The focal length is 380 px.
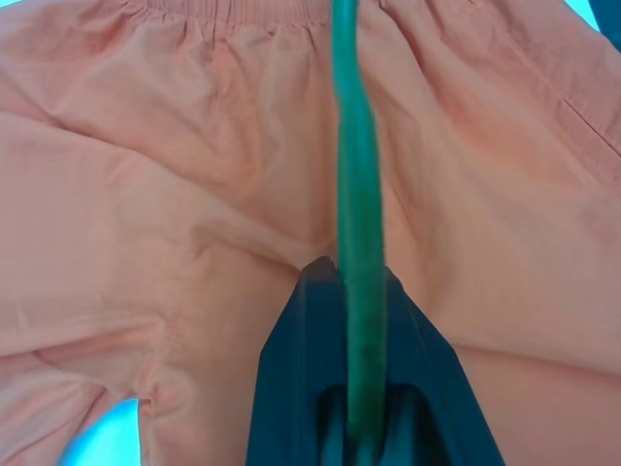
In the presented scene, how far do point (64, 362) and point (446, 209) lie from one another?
170mm

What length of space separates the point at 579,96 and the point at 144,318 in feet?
0.680

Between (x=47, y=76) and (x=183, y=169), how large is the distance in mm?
98

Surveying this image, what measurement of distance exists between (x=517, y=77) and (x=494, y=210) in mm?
66

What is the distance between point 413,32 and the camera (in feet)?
0.576

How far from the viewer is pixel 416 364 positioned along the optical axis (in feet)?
0.205

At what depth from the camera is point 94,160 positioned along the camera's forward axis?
18.8 cm

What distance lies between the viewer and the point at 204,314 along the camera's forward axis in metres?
0.160

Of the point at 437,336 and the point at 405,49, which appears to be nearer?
the point at 437,336

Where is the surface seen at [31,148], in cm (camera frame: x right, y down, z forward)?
(-14.5, -4.4, 19.4)

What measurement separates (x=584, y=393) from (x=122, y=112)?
23.0 cm

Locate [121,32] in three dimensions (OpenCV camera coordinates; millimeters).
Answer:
(-103, -109, 204)

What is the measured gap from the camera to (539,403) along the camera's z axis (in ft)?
0.427

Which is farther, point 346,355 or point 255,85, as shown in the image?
point 255,85

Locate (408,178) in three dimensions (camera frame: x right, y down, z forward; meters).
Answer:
(0.039, -0.023, 0.155)

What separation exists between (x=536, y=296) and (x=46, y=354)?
20.0 centimetres

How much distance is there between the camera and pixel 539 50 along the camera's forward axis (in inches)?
6.63

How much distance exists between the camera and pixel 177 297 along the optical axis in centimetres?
16.1

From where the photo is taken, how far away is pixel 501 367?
0.134 meters

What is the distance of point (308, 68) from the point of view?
7.34 inches
